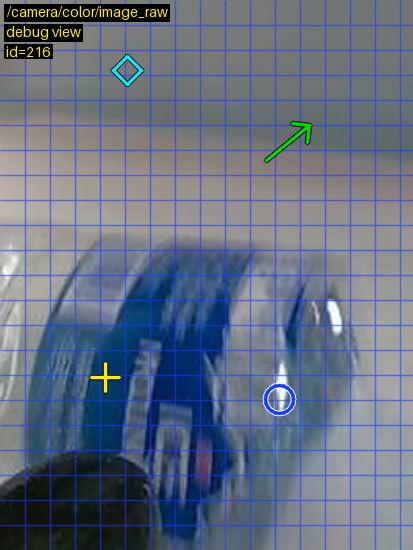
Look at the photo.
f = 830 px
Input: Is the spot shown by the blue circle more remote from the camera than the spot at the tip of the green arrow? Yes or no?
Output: no
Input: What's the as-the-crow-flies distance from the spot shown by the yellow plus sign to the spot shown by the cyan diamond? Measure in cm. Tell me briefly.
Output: Around 9.8 cm, point to point.
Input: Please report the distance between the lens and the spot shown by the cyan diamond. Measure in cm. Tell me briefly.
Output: Roughly 21.2 cm from the viewpoint.
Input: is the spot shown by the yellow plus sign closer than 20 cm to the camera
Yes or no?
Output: yes
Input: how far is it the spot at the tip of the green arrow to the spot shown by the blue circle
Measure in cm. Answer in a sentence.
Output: The distance is about 9.6 cm.
